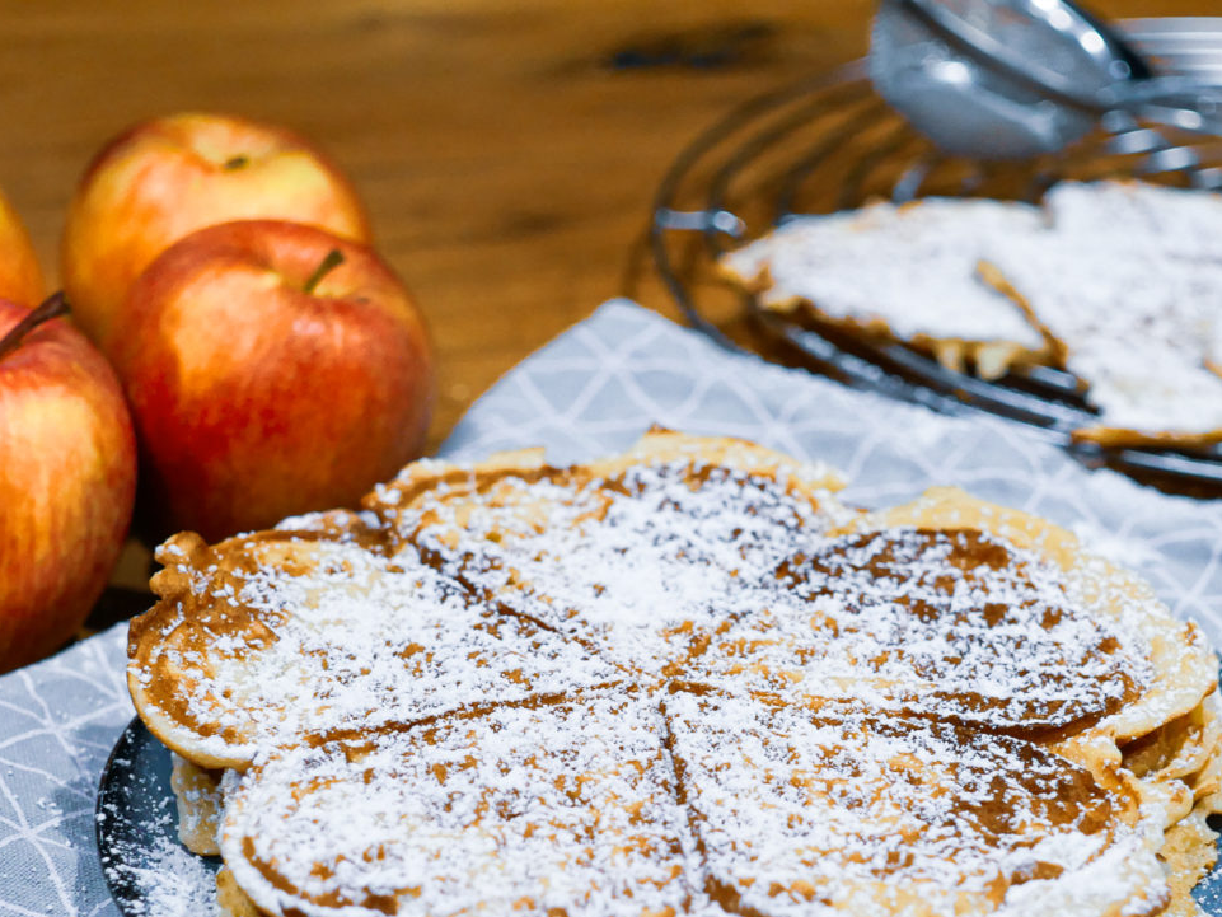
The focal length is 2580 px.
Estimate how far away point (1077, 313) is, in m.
0.738
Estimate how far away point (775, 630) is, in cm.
54.4
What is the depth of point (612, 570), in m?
0.561
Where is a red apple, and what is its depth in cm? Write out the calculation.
Location: (270, 375)
Edges: (141, 443), (411, 302)
Span in the image = sqrt((411 - 141)^2 + (443 - 302)^2) = 305 px
Real span: about 7.4 cm
Distance from the camera = focal length * real span / span in the image = 2580 * 7.4 / 305 = 62.6 cm
